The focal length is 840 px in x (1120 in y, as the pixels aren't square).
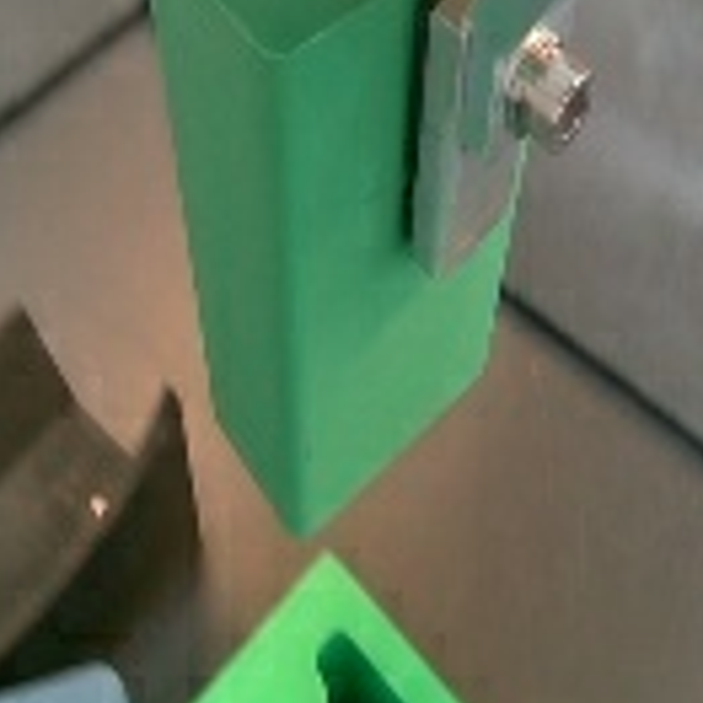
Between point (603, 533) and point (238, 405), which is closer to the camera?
point (238, 405)

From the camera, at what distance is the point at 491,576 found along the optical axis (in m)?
0.35

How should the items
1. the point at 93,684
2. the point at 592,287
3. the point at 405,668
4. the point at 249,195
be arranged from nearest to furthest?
1. the point at 249,195
2. the point at 93,684
3. the point at 405,668
4. the point at 592,287

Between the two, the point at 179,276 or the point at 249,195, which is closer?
the point at 249,195

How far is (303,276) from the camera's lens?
148mm

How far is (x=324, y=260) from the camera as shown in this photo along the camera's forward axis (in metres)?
0.15

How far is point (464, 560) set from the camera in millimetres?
351

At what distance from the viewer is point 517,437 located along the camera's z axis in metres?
0.38

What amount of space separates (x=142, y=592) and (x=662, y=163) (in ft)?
0.88

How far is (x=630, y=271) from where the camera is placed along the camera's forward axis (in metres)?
0.39

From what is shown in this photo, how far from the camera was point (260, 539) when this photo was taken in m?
0.35

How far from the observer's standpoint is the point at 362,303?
16.4 cm

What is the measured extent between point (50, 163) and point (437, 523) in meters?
0.26

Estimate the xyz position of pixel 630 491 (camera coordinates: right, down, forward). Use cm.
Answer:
(12.2, 4.6, 37.0)

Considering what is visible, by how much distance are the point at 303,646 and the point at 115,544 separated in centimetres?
7.3

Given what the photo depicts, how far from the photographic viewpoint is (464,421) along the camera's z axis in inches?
15.12

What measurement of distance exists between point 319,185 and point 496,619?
232 millimetres

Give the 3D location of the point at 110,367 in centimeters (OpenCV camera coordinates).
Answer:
(-11.3, 0.6, 39.2)

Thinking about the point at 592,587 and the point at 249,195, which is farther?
the point at 592,587

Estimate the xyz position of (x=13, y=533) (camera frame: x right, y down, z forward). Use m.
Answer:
(-0.138, 0.056, 0.341)

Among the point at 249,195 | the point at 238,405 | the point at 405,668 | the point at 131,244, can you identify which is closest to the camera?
the point at 249,195

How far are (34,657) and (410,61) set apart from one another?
0.705ft
